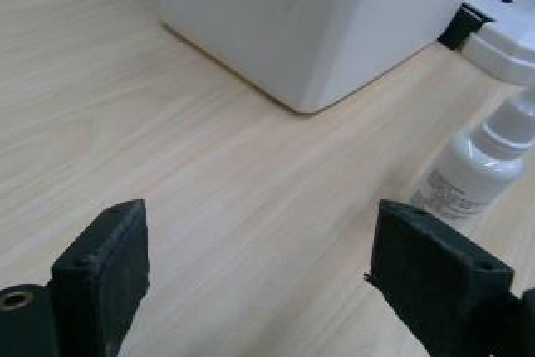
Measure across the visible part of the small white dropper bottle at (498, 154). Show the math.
Real span ≈ 2.6 cm
Edge pixels: (472, 128), (519, 175)
Apparent span = sqrt((519 - 472)^2 + (175 - 128)^2) = 66 px
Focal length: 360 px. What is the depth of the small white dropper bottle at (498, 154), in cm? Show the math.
Distance = focal length * real span / apparent span = 360 * 2.6 / 66 = 14.2 cm
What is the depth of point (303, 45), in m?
0.199
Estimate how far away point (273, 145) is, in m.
0.214
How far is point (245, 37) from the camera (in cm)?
22.6
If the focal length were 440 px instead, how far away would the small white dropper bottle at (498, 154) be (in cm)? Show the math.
Distance = focal length * real span / apparent span = 440 * 2.6 / 66 = 17.3 cm
